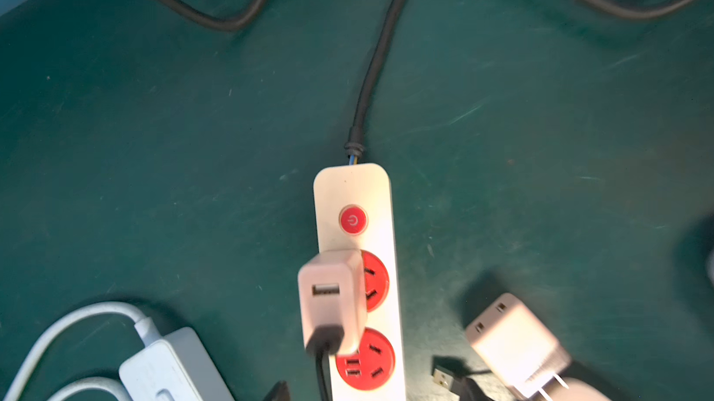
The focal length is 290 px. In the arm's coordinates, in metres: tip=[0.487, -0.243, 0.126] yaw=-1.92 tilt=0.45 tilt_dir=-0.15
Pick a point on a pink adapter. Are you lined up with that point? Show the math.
Pink adapter: pixel (332, 297)
Spot straight below the gripper: (386, 305)
Offset right in the image ≈ -0.022 m
Offset up in the image ≈ 0.017 m
Image right, in the arm's axes = (cos(yaw), sin(yaw)) = (cos(-1.92), sin(-1.92)) = (-0.342, -0.940)
Image up, in the arm's axes = (-sin(yaw), cos(yaw)) = (0.940, -0.342)
Move = offset right · image right + offset up · image up = -0.022 · (-0.342, -0.940) + 0.017 · (0.940, -0.342) = (0.024, 0.015) m
Target = tip + move = (0.487, -0.243) + (0.024, 0.015) = (0.511, -0.228) m
Distance to move = √(0.024² + 0.015²) = 0.028 m
Lined up (within 0.02 m)? 0.028 ≥ 0.02, so no
